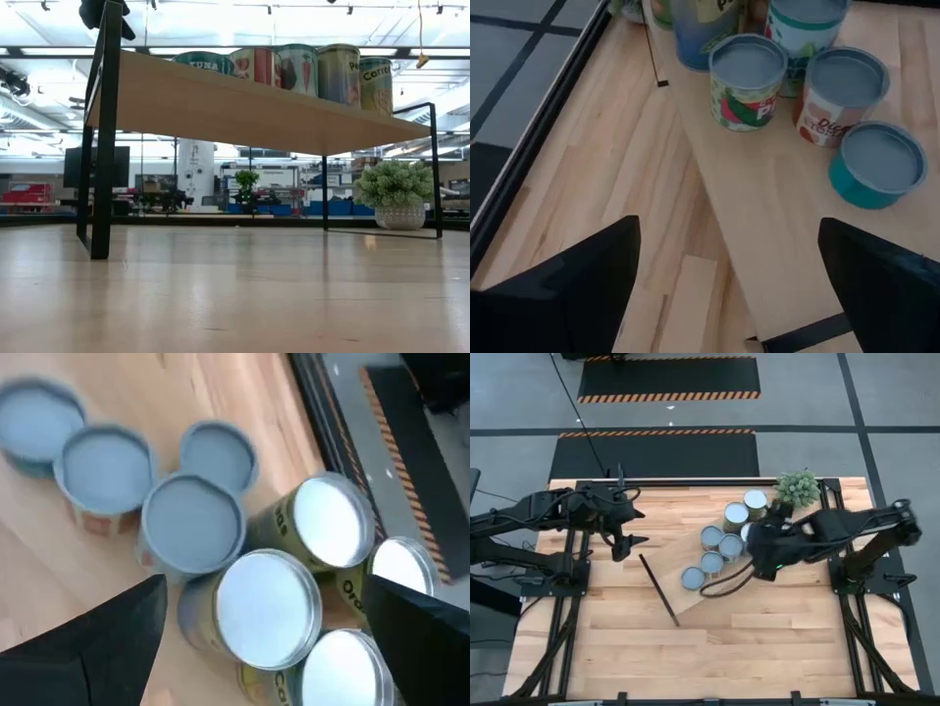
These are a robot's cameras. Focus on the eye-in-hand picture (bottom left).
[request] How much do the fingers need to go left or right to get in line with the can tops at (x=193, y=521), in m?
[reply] left 0.040 metres
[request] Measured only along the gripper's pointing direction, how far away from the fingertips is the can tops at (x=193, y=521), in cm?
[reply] 9.3 centimetres
